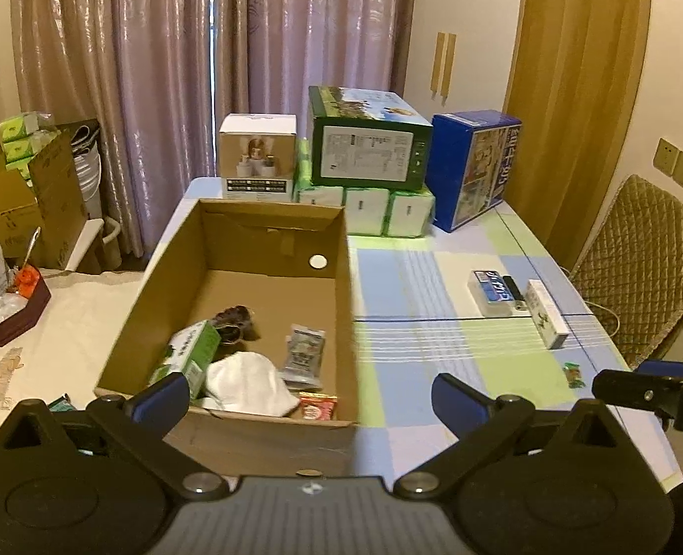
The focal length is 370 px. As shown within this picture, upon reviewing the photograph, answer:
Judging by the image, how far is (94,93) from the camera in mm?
1214

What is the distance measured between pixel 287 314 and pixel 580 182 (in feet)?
3.305

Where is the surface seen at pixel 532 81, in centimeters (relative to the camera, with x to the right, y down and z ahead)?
(49.0, -49.3, 75.4)

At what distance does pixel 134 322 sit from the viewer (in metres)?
0.319

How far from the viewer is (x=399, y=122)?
579 mm

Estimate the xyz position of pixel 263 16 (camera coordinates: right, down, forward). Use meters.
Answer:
(-0.291, -1.068, 1.215)

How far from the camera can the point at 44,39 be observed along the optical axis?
3.377 ft

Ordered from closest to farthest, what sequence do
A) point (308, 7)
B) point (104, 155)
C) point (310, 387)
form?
1. point (310, 387)
2. point (308, 7)
3. point (104, 155)

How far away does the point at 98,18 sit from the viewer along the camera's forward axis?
40.04 inches

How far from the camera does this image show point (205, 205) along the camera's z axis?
0.503 metres

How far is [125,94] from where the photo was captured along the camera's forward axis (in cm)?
129.0

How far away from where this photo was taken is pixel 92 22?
3.386 ft

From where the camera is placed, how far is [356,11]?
1.292 m

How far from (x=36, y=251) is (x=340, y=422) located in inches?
45.45

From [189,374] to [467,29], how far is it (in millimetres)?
1142

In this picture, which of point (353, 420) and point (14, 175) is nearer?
point (353, 420)

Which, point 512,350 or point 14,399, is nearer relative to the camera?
point 512,350

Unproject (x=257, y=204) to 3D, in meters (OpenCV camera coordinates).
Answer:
(-0.116, -0.103, 0.506)

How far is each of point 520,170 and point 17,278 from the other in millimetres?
1466

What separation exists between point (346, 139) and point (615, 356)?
0.605 meters

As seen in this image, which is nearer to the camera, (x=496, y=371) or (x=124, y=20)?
(x=496, y=371)

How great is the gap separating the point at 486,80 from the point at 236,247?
0.810 meters

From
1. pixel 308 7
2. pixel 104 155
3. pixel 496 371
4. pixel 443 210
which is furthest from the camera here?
pixel 104 155
